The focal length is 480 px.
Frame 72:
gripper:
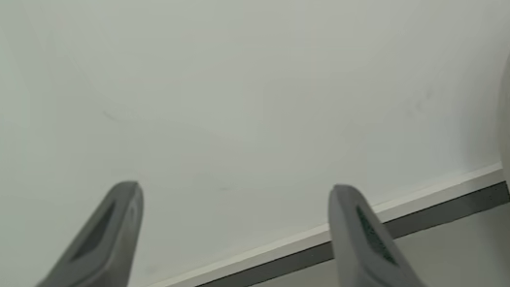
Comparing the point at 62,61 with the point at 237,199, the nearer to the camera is the point at 62,61.
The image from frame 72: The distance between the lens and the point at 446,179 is 0.67m.
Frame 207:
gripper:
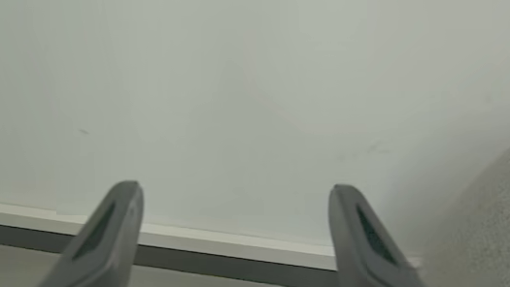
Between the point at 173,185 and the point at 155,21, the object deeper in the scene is the point at 173,185.
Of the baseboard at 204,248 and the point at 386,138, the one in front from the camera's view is the point at 386,138.
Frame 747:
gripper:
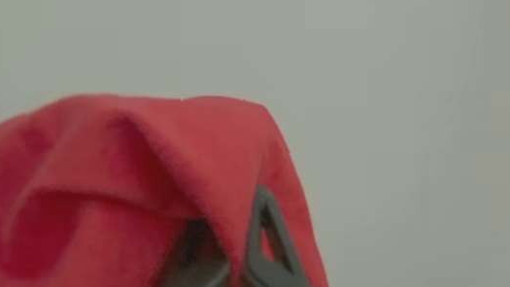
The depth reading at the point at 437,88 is 0.49m.
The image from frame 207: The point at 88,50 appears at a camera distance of 0.46m.
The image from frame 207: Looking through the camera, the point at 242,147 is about 0.49m away.
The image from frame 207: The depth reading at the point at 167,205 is 0.55m.
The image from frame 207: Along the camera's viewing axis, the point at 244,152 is 0.50m out.
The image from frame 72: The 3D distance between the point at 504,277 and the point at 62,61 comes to 0.62m.
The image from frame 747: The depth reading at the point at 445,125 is 0.50m.
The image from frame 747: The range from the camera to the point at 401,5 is 0.44m.
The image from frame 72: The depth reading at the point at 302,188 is 0.69m.
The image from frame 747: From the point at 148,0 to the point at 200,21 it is 0.04m.
